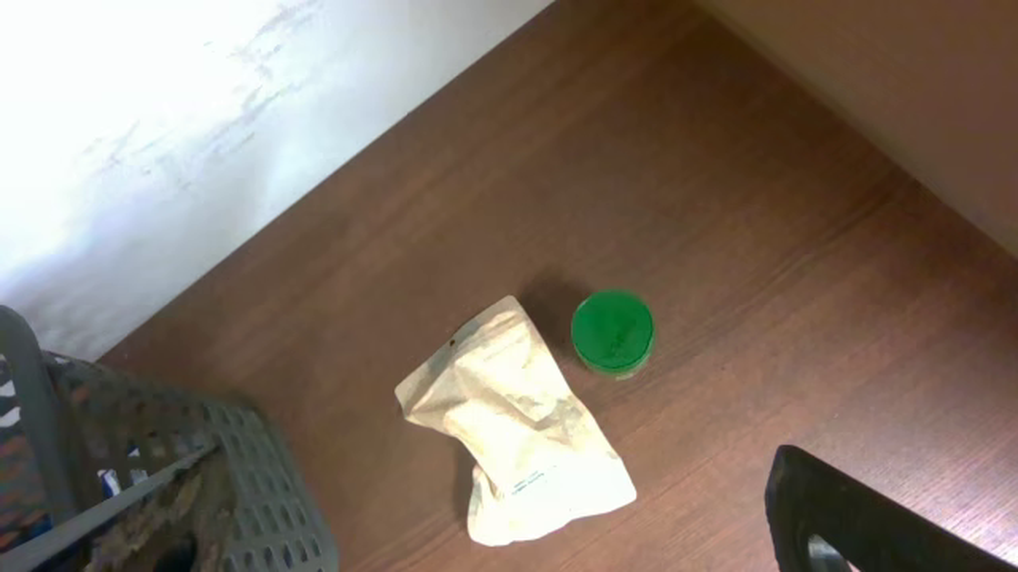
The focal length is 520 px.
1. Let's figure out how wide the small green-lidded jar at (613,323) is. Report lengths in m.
roughly 0.065 m
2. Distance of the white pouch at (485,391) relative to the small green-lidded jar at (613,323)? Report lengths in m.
Just about 0.135 m.
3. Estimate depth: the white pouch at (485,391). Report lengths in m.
Looks like 0.471 m.
